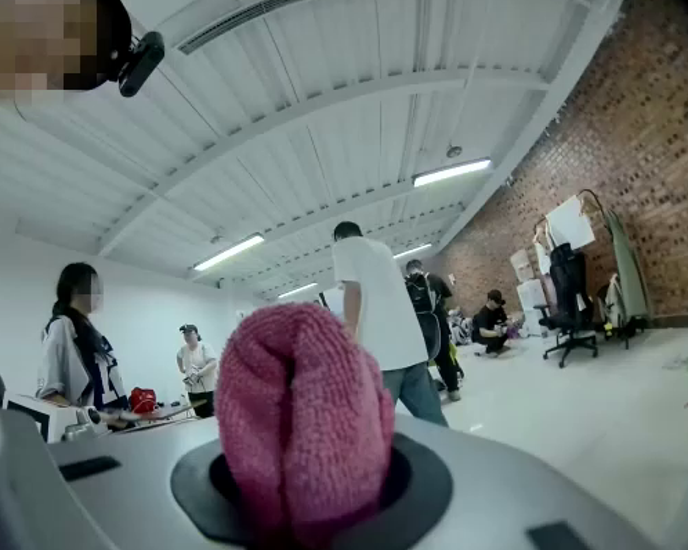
How far does the camera sit from the point at (390,292)? Roughly is fine. It's about 4ft away.
Camera distance of the point at (151,351)? Roughly is fine. Approximately 7ft.
Can you tell how far the point at (221,278) is from the camera? Roughly is fine. It's about 14ft away.
In terms of distance from the camera, by what margin does the point at (236,301) exceed the point at (355,250)? Roughly is fine. Roughly 11ft.
Say the depth of the point at (388,332). Roughly is fine. 3ft from the camera.
Give me the depth of the point at (160,202). Roughly is fine. Somewhere near 5ft.
